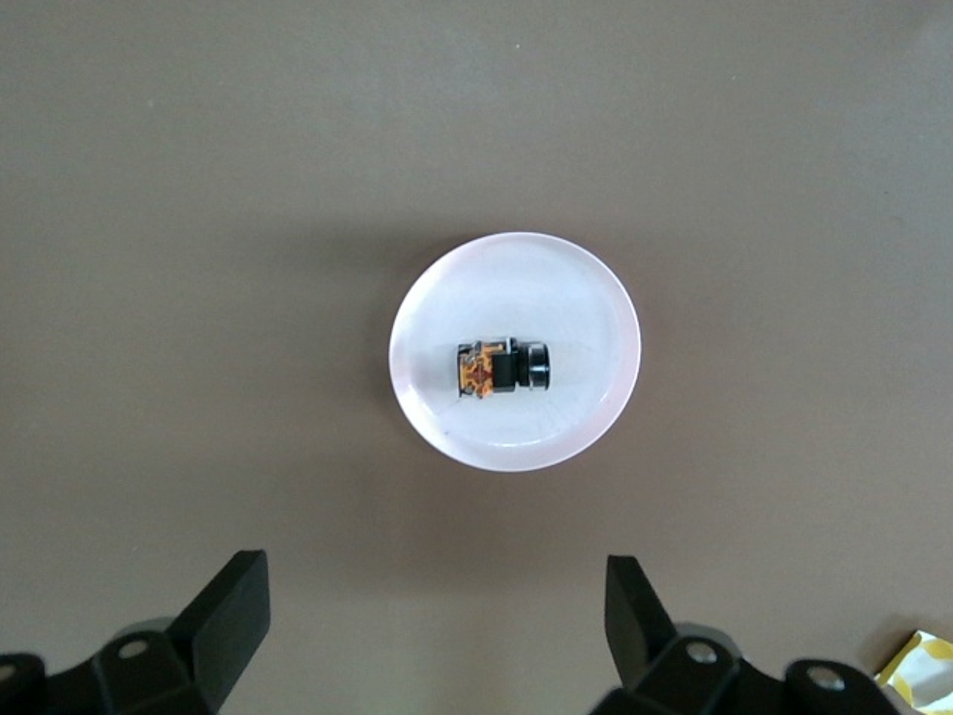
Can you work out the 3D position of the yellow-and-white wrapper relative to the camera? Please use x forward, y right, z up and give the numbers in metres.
[0.564, 0.431, -0.307]
